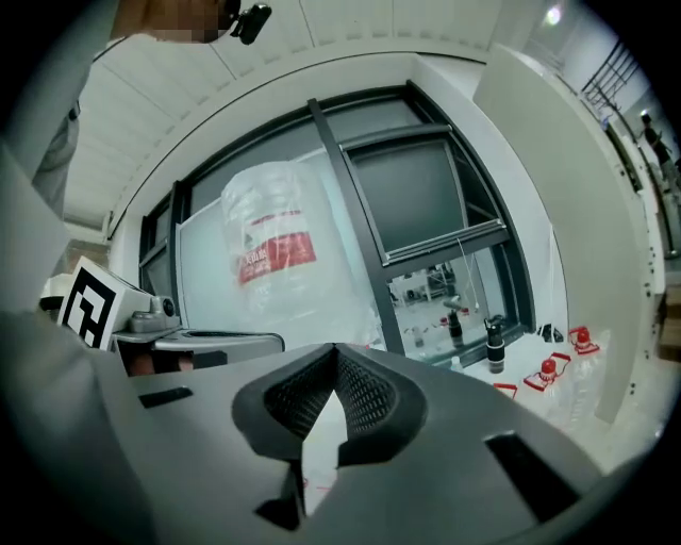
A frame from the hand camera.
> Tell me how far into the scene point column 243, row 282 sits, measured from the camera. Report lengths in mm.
265 millimetres
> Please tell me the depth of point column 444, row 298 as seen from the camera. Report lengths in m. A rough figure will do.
1.09 metres
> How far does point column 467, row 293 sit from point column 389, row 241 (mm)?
856 millimetres
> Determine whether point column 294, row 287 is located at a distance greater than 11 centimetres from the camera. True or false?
true
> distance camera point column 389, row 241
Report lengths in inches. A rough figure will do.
39 inches
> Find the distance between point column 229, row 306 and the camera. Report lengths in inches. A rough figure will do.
39 inches
